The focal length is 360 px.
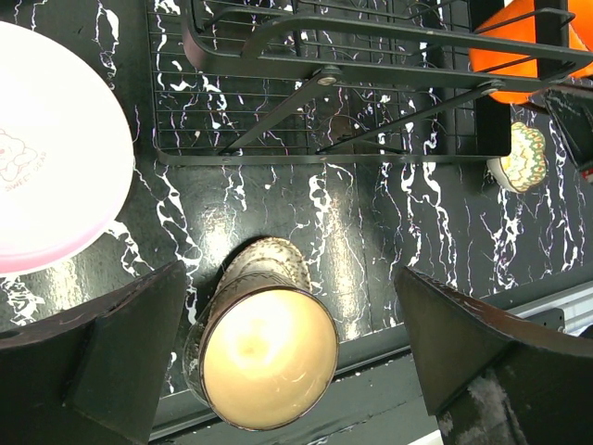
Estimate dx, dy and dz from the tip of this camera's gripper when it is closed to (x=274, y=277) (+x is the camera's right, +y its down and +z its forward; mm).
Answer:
(-20, 31, 201)

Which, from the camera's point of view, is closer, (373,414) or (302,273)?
(302,273)

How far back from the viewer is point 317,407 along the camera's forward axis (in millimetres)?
422

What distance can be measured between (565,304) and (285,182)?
540 millimetres

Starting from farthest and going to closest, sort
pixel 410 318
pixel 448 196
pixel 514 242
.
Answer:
pixel 514 242, pixel 448 196, pixel 410 318

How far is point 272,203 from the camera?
397mm

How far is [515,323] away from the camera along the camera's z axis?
0.286 feet

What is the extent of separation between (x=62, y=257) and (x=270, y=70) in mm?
255

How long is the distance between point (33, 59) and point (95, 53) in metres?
0.05

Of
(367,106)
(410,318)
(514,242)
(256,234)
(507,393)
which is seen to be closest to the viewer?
(507,393)

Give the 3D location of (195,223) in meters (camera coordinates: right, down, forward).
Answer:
(-0.104, -0.002, 0.366)

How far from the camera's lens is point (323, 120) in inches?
16.49

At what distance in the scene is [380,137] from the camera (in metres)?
0.45

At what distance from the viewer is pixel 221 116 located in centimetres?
37.3

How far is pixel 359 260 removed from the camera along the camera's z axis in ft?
1.45

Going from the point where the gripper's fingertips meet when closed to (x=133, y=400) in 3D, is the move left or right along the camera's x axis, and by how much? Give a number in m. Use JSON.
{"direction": "left", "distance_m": 0.044}

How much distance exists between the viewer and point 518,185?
0.51 meters

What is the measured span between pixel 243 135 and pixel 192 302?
194mm

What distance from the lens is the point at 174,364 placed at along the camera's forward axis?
36.2 cm

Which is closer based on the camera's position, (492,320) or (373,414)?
(492,320)

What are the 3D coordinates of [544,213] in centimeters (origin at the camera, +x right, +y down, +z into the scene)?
(39.8, -2.0, 57.7)

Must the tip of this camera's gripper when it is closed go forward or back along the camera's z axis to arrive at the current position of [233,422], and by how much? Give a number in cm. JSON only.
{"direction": "forward", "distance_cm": 15.5}

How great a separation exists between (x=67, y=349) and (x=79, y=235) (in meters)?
0.28

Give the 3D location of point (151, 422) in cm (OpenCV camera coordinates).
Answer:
(-4.7, 6.2, 11.4)

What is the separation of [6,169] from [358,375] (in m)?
0.42

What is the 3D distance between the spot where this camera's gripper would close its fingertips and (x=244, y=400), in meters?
0.23

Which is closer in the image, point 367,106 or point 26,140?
point 26,140
